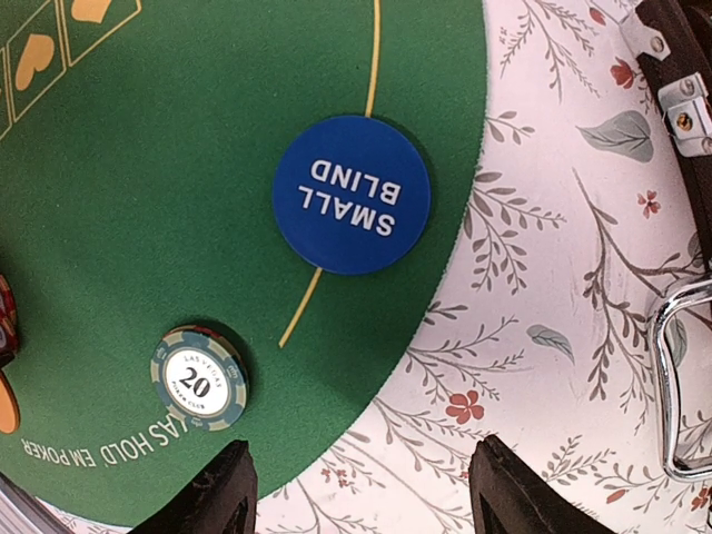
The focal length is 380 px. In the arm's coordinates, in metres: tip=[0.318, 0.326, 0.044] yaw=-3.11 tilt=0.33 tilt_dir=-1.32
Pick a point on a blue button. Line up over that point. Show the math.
Blue button: pixel (352, 183)
Going straight down, the gripper lands at: (369, 405)
Gap right in the picture: about -0.003 m
Gap up in the picture: about 0.074 m
Picture right, in the arm's axes = (cos(yaw), sin(yaw)) = (cos(-3.11), sin(-3.11)) = (-1.000, -0.032)
Picture up, in the arm's axes = (-sin(yaw), cos(yaw)) = (0.032, -1.000)
Move = gap right * picture right + gap up * picture up = -0.003 * (-1.000, -0.032) + 0.074 * (0.032, -1.000) = (0.005, -0.074) m
New position = tip + move = (0.318, 0.326) + (0.005, -0.074) = (0.323, 0.252) m
Length of the move = sqrt(0.005^2 + (-0.074)^2) = 0.074 m
Lined up before the move (within 0.02 m)? 0.074 >= 0.02, so no
